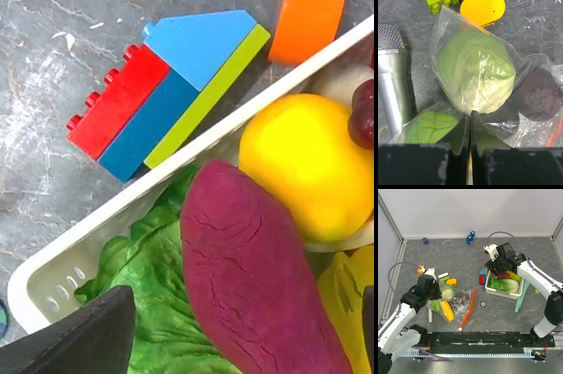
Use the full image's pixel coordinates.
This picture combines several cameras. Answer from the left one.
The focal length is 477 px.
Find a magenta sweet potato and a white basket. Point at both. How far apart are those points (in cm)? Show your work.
Magenta sweet potato: at (262, 287), depth: about 17.5 cm
White basket: at (47, 276), depth: about 22.6 cm
Gap in the image plane: about 10.1 cm
Depth gap = 22.6 - 17.5 = 5.1 cm
Straight-line distance = sqrt(gap in the image plane^2 + depth gap^2) = sqrt(10.1^2 + 5.1^2) = 11.3 cm
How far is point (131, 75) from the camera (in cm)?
24.7
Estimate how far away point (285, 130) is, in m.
0.21
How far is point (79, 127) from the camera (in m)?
0.25
